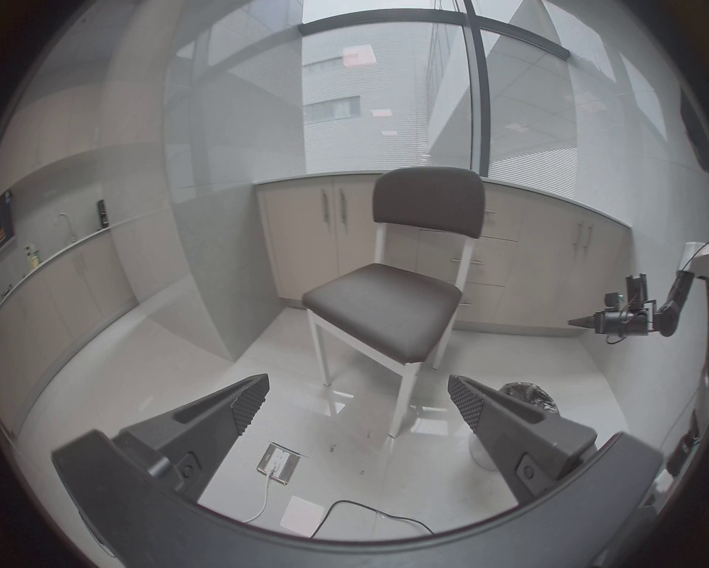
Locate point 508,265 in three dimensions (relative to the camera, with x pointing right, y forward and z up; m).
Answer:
(0.699, 0.721, 0.082)

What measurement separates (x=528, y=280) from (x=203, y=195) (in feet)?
4.767

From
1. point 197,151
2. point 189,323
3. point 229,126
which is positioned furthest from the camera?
point 189,323

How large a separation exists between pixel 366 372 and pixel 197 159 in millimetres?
1100

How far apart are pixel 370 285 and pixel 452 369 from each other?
0.600m

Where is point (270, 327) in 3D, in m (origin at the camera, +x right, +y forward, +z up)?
(-0.503, 1.070, -0.258)

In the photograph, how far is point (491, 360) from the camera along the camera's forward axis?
79.1cm

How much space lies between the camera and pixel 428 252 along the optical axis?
0.800 metres

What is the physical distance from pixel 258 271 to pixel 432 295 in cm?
85.4

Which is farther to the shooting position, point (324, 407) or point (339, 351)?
point (339, 351)

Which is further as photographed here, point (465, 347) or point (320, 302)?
point (465, 347)

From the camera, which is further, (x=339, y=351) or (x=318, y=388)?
(x=339, y=351)

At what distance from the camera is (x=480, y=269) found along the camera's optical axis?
2.520ft

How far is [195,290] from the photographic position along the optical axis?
0.615 m

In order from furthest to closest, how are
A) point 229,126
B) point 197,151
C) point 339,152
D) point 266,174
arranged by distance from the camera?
1. point 339,152
2. point 266,174
3. point 229,126
4. point 197,151

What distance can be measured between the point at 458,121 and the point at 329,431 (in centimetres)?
172.7

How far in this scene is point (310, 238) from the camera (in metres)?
0.907

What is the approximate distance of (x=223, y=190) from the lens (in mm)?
655

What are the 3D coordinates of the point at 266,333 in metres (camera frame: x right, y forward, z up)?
(-0.503, 1.020, -0.286)

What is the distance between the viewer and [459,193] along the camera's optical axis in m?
0.481

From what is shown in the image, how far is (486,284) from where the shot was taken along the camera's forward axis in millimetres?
793

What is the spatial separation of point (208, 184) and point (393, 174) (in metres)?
0.702

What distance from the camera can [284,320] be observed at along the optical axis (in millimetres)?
1130
